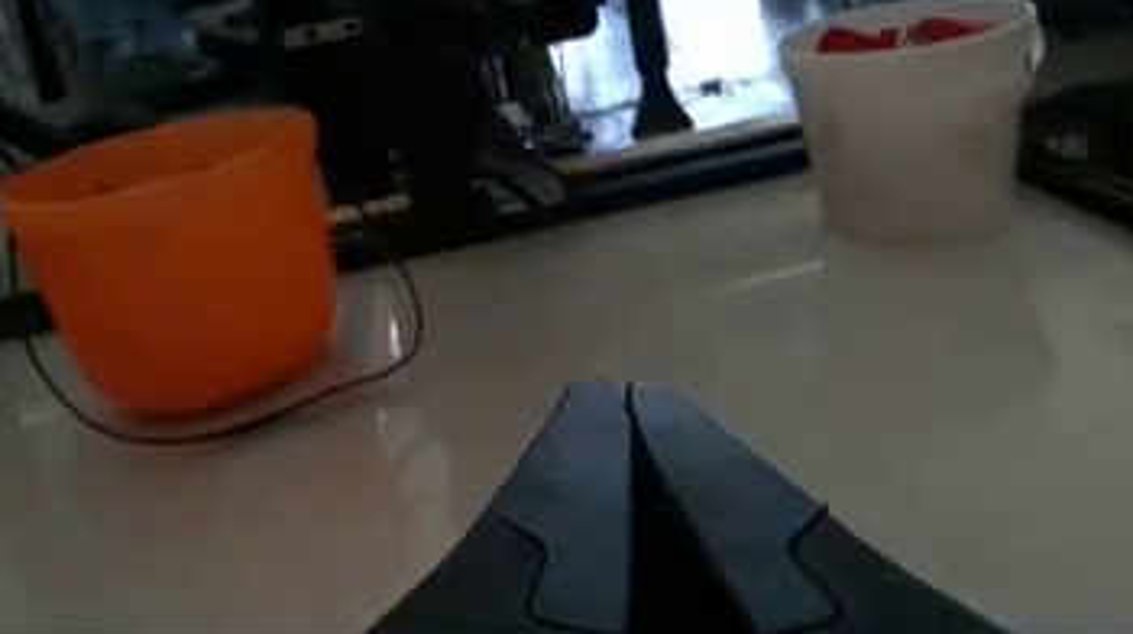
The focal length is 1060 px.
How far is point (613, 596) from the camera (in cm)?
6.4
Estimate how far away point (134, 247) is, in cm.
50.8
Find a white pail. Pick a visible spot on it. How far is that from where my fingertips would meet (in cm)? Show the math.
Where the fingertips would meet: at (627, 426), depth ≈ 10.9 cm
White pail: at (908, 114), depth ≈ 56.8 cm
Ahead = object depth − fingertip depth = 56.8 − 10.9 = 45.9 cm
Right of the fingertips ≈ 19.6 cm
Down from the fingertips ≈ -9.0 cm
Distance = √(ahead² + right² + down²) = √(45.9² + 19.6² + (-9.0)²) = 50.7 cm
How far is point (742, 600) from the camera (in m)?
0.063
